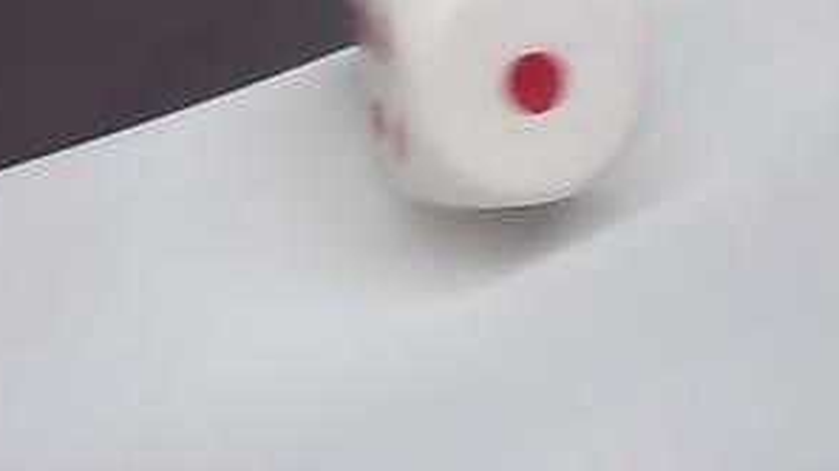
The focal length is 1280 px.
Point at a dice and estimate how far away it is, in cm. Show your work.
Location: (497, 29)
Edges: (367, 83), (644, 44)
Size in the image = √((644 - 367)² + (83 - 44)²) = 280 px
Actual size ≈ 9.3 cm
Depth = focal length · actual size / size in the image = 1280 · 9.3 / 280 = 42.5 cm
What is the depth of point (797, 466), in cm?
44.0
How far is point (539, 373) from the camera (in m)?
0.446
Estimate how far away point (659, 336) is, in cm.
46.1
